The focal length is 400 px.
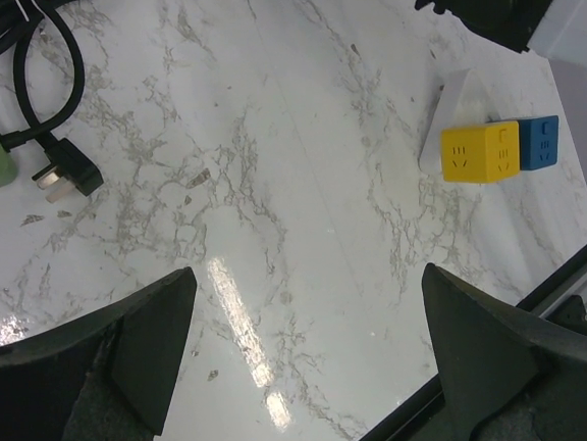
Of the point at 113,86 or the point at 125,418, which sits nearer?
the point at 125,418

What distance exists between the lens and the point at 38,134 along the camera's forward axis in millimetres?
281

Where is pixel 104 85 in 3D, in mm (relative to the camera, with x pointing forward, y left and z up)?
(325, 151, 108)

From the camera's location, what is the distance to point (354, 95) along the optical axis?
44.2 centimetres

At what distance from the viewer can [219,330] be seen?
34.5 centimetres

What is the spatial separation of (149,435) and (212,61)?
33.3cm

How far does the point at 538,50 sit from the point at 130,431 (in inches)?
12.87

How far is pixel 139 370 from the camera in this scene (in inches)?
4.05

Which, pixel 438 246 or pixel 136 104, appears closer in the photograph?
pixel 136 104

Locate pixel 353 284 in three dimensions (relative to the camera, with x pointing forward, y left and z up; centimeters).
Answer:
(41.4, -6.3, -6.6)

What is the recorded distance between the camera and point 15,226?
0.288 metres

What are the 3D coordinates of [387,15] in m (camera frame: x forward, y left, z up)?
(0.480, -0.114, 0.248)

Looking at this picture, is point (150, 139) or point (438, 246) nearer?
point (150, 139)

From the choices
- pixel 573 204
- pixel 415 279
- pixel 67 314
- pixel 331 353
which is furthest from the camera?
pixel 573 204

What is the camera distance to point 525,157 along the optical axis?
44.4 cm

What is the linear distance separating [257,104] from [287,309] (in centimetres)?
19.7

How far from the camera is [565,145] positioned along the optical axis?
2.094 feet

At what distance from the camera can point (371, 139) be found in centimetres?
44.6

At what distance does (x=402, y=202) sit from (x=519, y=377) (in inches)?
15.47

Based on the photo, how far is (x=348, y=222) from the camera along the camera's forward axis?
1.378 feet

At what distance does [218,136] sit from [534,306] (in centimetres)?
50.5

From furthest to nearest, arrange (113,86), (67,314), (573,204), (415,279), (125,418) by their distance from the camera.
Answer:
(573,204) → (415,279) → (113,86) → (67,314) → (125,418)

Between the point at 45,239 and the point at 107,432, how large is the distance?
252 mm
